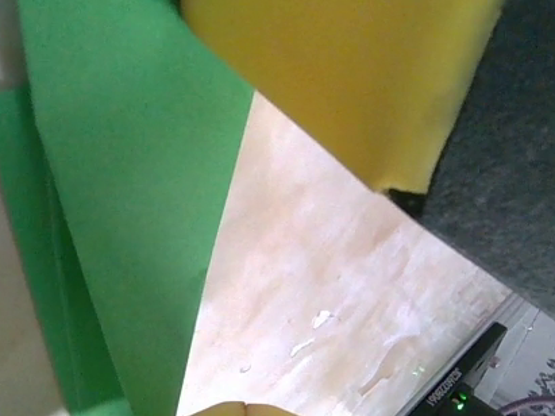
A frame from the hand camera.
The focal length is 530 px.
In the actual world, the spot at pixel (29,219) is how far from the spot at pixel (199,399) (centimeters)? 7.2
How far are the spot at pixel (525,215) and the spot at pixel (426,301) from each other (centimeters)? 19.0
Estimate how far from the lens the spot at pixel (20,176) is. (Unit: centimeters) 6.3
Check: the spot at pixel (199,399) nearer than 6 cm to camera? No.
How far does the spot at pixel (426,301) lie from the point of view of this shot (centimeters)? 23.6
Camera-to-spot at pixel (525,215) range (centimeters)? 5.5
I'd like the distance from the camera to the spot at pixel (363,288). (Unit: centimeters) 17.1
